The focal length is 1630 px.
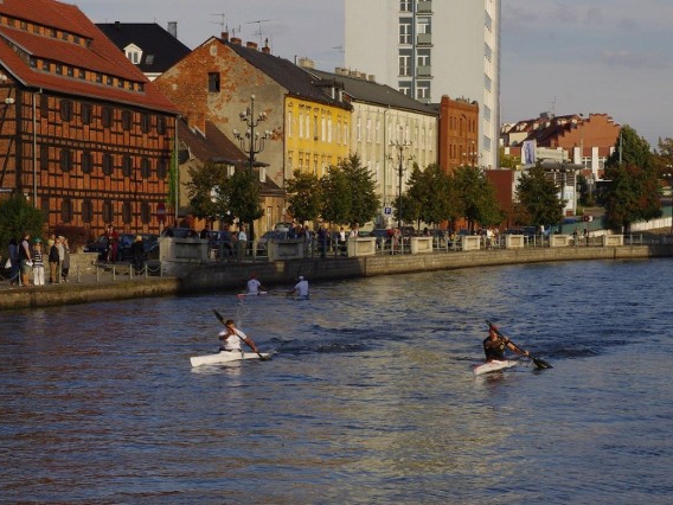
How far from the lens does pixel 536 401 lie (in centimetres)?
3597

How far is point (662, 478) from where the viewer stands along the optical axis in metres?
27.0

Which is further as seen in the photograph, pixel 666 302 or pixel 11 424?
pixel 666 302

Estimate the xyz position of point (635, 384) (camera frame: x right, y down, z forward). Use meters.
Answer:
(7.18, 3.17, 39.16)

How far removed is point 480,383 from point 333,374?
3.77m

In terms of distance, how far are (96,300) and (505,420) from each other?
2835cm

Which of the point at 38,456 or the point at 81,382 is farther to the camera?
the point at 81,382

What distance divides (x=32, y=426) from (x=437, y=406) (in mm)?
8780

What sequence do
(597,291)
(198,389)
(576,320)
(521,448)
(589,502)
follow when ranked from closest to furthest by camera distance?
(589,502) → (521,448) → (198,389) → (576,320) → (597,291)

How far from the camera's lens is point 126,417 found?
32628mm

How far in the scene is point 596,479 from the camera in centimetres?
2681

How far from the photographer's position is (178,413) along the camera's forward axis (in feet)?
109

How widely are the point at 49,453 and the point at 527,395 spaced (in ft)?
41.3

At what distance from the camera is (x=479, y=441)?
30.3 m

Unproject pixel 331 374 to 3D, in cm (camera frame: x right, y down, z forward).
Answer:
(-13, 301, 4044)

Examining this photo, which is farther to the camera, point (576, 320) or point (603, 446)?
point (576, 320)

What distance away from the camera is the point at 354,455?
28561mm

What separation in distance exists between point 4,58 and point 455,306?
27812 millimetres

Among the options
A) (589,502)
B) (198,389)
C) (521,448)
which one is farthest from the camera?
(198,389)

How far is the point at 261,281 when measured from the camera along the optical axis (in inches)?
2924

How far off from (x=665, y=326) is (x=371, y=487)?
33.0 m

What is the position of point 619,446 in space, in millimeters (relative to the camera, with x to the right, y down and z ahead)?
(5180, 3551, 29897)

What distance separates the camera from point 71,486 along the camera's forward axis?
84.4 ft
